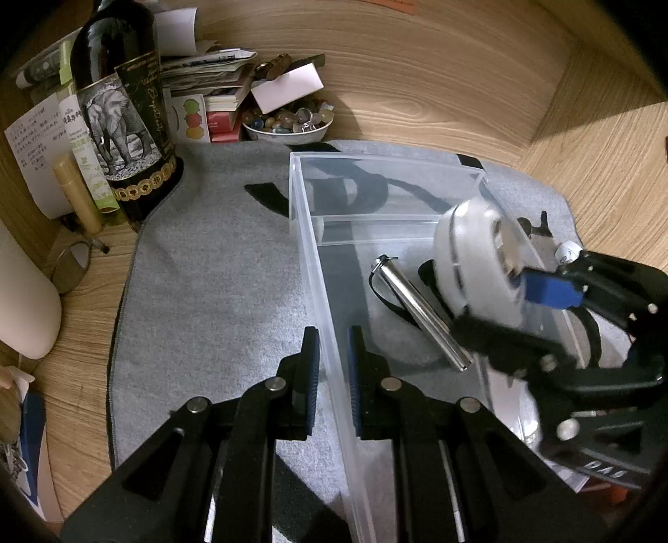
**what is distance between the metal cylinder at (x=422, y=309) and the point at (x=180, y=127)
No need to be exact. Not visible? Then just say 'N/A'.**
27 cm.

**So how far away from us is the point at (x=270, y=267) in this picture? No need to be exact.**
19 cm.

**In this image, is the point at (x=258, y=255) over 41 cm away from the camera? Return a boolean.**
False

